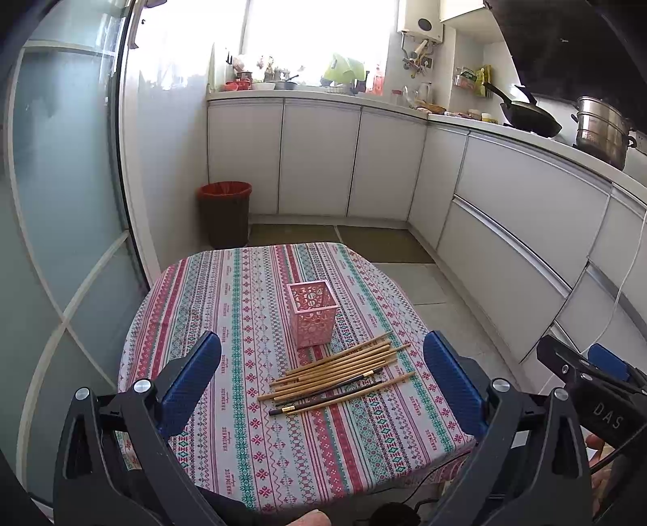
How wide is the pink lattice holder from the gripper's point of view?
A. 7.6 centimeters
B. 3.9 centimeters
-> A.
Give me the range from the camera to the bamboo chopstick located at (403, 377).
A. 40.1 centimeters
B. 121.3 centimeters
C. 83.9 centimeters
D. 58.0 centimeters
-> A.
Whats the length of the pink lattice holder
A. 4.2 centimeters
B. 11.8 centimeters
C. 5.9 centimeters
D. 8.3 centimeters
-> B.
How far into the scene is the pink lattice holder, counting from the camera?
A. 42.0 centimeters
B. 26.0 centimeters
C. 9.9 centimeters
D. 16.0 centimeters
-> A.
